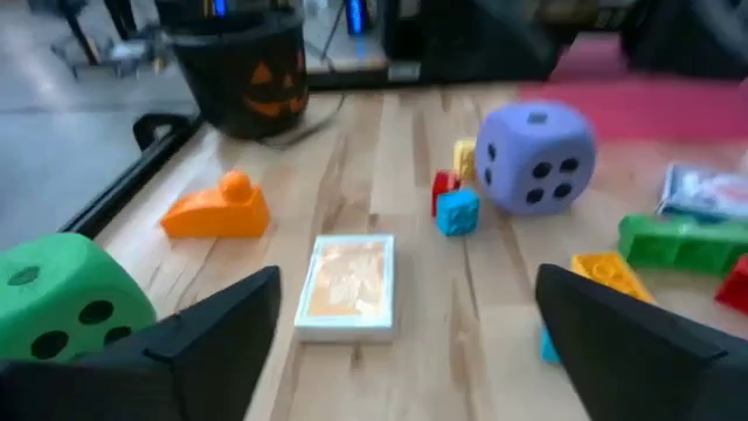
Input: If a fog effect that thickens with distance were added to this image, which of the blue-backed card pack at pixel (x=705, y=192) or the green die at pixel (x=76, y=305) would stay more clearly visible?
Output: the green die
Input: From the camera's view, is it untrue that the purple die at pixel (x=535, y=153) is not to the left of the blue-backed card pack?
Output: yes
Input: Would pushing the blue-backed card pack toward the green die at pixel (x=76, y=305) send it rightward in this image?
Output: no
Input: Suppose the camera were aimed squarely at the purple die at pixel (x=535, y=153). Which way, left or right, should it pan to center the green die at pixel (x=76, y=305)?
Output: left
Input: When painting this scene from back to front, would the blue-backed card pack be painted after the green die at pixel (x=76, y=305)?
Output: no
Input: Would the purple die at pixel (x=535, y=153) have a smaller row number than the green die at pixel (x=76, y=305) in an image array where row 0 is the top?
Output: yes
